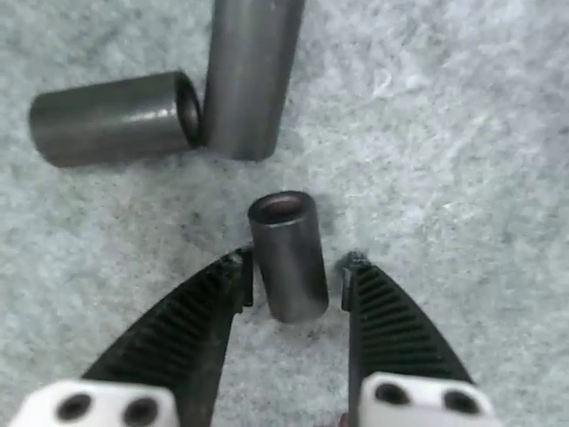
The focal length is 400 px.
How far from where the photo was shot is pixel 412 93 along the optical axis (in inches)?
3.67

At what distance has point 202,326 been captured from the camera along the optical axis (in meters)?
0.100

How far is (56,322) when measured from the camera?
5.43 inches

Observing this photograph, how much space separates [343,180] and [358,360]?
0.044m

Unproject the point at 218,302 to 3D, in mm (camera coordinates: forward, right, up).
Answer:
(108, -16, -25)

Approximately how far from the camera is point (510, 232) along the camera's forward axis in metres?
0.111

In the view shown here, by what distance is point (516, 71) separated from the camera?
0.090 metres

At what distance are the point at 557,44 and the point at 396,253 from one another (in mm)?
63

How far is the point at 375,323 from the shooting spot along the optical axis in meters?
0.097

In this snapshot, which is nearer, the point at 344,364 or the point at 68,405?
the point at 68,405

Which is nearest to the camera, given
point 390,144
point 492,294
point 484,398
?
point 484,398

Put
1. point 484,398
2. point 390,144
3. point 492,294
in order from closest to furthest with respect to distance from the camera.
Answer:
1. point 484,398
2. point 390,144
3. point 492,294

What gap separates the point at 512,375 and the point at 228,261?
108mm

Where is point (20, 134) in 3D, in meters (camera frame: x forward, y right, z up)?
(0.103, -0.066, 0.019)

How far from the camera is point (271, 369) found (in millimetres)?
144

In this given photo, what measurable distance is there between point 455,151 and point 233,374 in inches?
4.17

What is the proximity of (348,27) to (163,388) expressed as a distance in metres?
0.084

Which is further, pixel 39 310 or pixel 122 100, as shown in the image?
pixel 39 310

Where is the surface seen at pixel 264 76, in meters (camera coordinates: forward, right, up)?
(0.084, -0.003, 0.028)

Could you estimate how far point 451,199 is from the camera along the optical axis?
10.7 cm

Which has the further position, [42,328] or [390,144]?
[42,328]

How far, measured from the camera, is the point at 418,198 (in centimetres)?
10.7

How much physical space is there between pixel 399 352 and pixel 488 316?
55 millimetres
